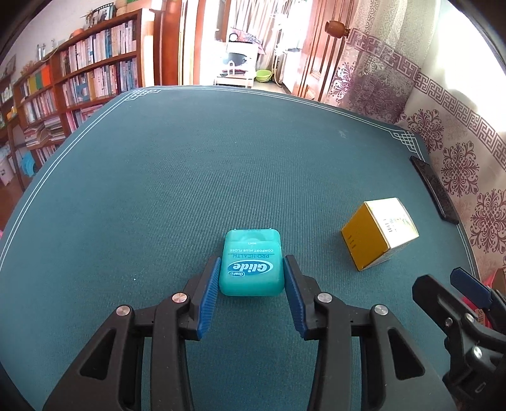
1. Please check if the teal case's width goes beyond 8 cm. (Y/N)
N
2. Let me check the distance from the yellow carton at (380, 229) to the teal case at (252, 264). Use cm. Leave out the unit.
10
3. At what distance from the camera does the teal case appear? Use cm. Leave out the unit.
11
